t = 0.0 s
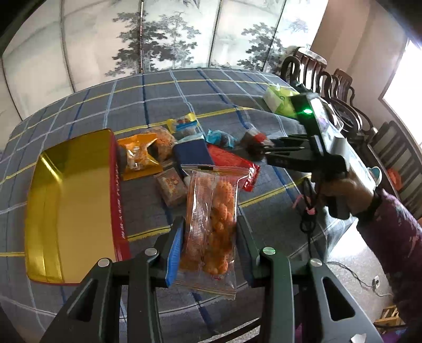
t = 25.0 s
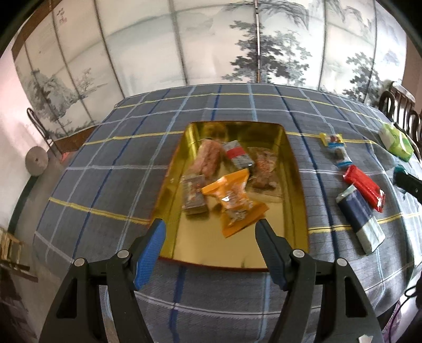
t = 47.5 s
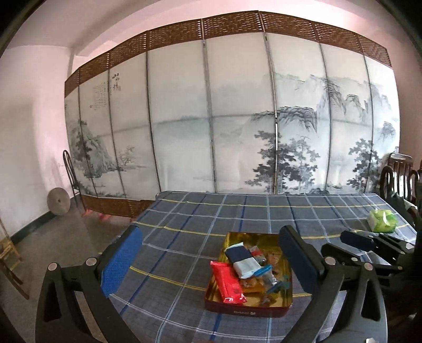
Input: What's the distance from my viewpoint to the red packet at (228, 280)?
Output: About 29.3 cm
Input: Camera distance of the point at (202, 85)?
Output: About 108.8 cm
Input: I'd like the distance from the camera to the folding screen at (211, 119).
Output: About 117.1 cm
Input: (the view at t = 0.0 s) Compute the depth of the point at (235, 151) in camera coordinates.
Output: About 29.7 cm
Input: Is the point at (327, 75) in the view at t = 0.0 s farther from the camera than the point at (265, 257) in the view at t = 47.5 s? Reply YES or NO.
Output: YES
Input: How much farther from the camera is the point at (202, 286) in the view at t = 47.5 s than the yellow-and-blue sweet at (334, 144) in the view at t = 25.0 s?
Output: 6.1 cm
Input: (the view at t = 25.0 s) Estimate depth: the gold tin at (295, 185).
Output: About 19.8 cm
